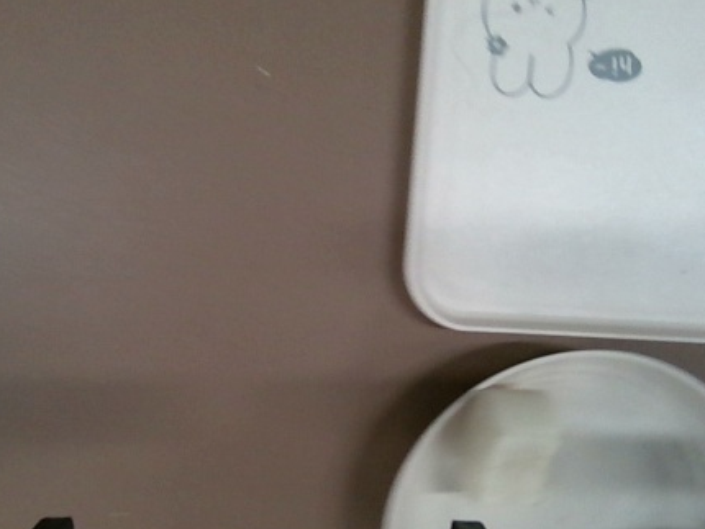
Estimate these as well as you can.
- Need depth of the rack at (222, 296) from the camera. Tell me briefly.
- I don't see a rack.
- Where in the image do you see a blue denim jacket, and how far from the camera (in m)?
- I can't answer that: there isn't a blue denim jacket in the photo.
- Report the depth value at the point at (90, 379). Tell me briefly.
- About 0.318 meters.
- Give me the depth of the point at (376, 474). Tell me briefly.
- I'd say 0.345 meters.
- Locate a plate and estimate the distance from the camera (m).
- (640, 477), 0.364 meters
